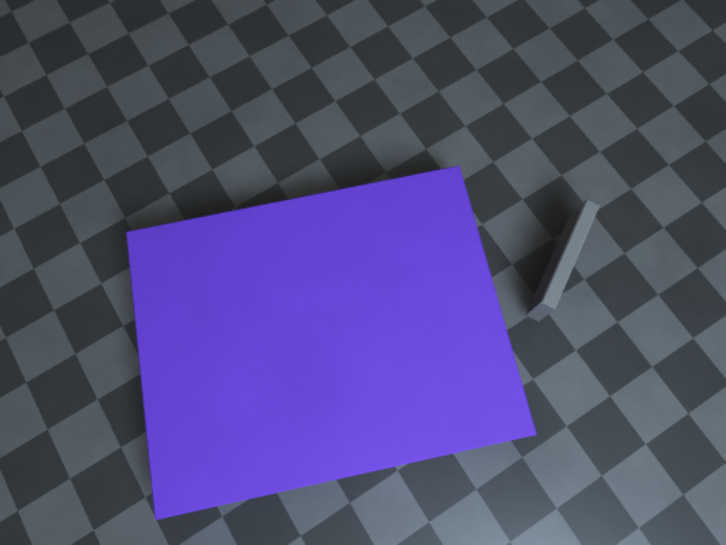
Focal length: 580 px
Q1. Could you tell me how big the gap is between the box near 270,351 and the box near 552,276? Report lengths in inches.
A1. 0.8

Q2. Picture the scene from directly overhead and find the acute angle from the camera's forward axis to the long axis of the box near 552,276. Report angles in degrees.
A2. 29

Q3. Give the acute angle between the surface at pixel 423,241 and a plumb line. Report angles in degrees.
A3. 90

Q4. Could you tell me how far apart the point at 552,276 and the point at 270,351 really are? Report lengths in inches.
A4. 6.5

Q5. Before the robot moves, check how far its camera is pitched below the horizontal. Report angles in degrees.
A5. 73

